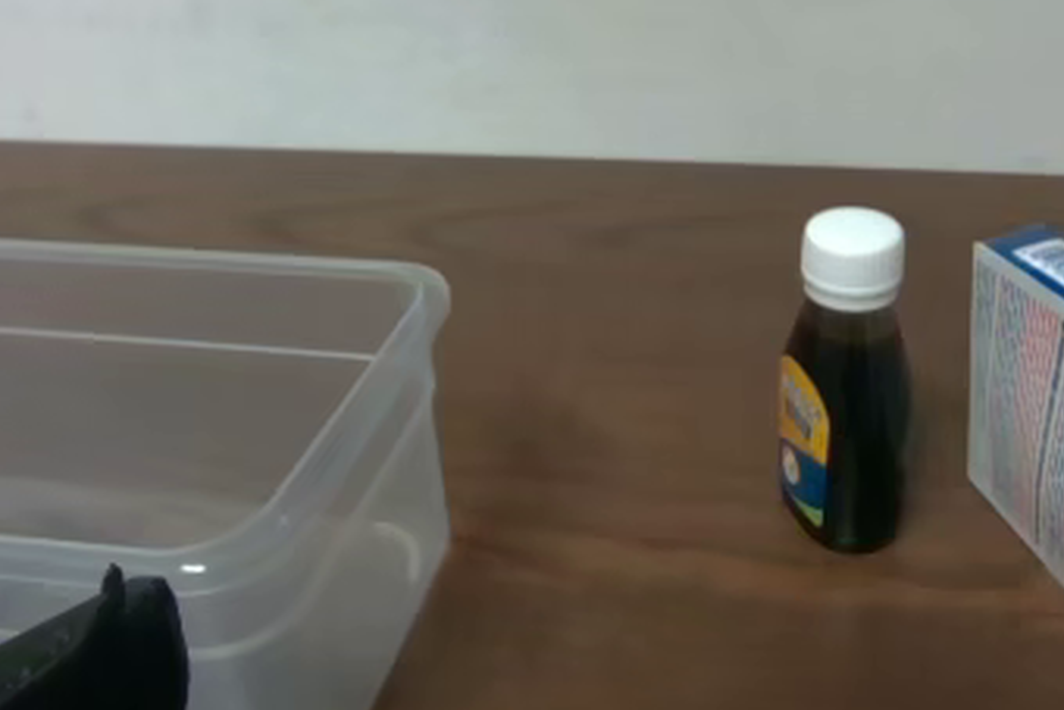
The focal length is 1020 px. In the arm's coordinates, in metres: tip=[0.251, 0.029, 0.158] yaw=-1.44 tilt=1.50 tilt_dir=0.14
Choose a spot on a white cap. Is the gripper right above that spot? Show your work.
White cap: at (852, 261)
Where the gripper would land: below the image
Offset right in the image ≈ 0.043 m
Offset up in the image ≈ 0.193 m
Image right, in the arm's axes = (cos(yaw), sin(yaw)) = (cos(-1.44), sin(-1.44)) = (0.130, -0.991)
Image up, in the arm's axes = (-sin(yaw), cos(yaw)) = (0.991, 0.130)
Move = offset right × image right + offset up × image up = 0.043 × (0.130, -0.991) + 0.193 × (0.991, 0.130) = (0.197, -0.018) m
Goal = tip + move = (0.251, 0.029) + (0.197, -0.018) = (0.448, 0.011) m
Distance to move = √(0.197² + (-0.018)²) = 0.198 m
Lined up (within 0.02 m)? 0.198 ≥ 0.02, so no
